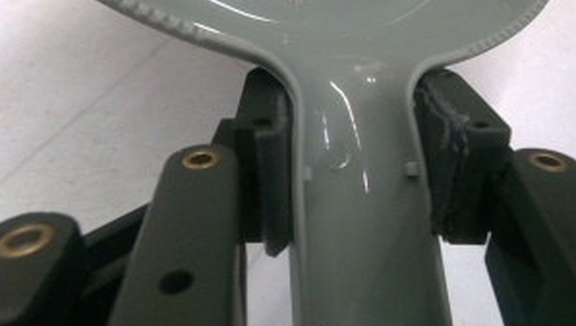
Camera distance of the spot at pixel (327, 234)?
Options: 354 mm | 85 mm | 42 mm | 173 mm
85 mm
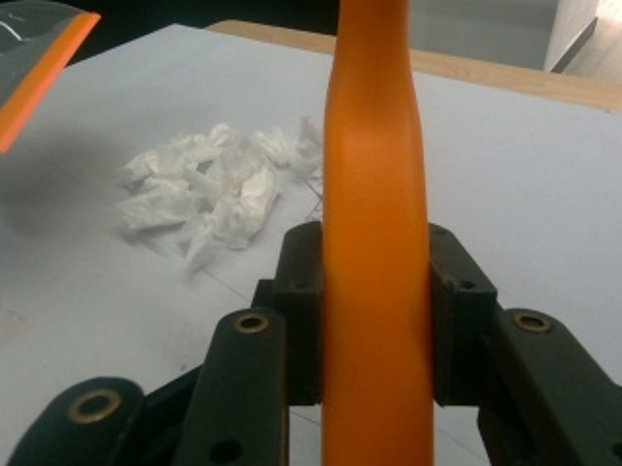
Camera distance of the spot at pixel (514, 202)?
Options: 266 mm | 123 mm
266 mm
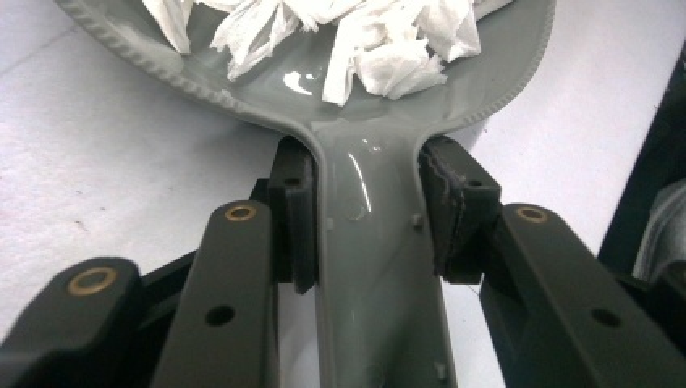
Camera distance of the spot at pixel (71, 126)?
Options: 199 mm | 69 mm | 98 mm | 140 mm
98 mm
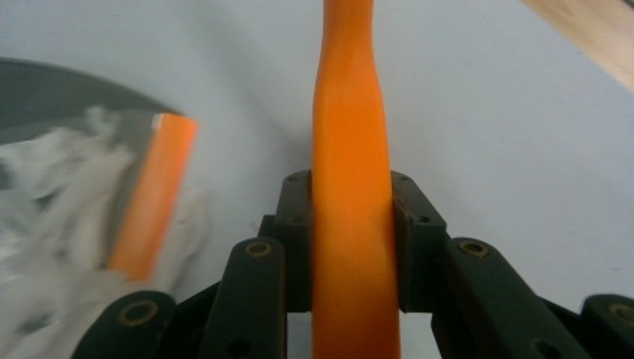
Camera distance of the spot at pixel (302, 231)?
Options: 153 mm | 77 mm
77 mm
